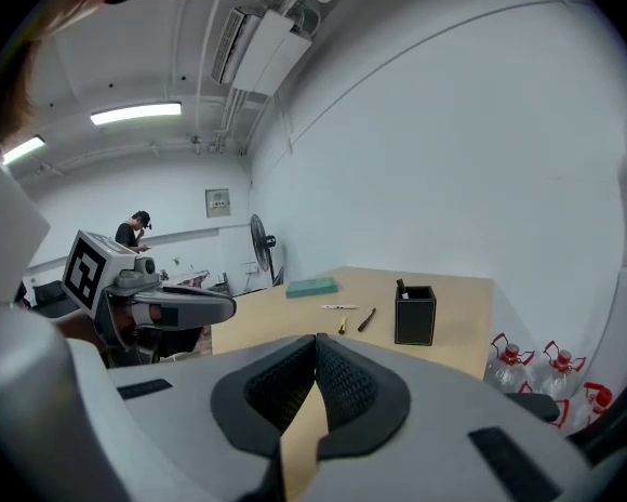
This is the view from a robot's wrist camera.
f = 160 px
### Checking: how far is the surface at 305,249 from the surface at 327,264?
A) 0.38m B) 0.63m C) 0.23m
A

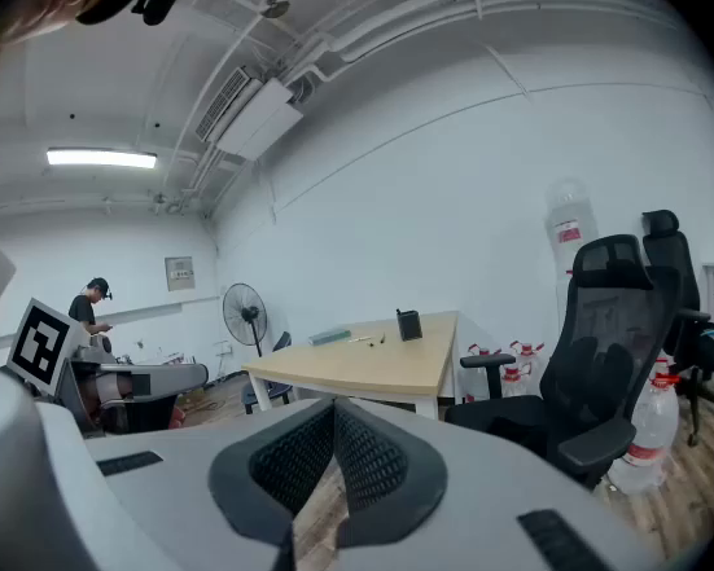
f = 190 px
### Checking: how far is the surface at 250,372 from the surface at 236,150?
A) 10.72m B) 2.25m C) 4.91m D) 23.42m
B

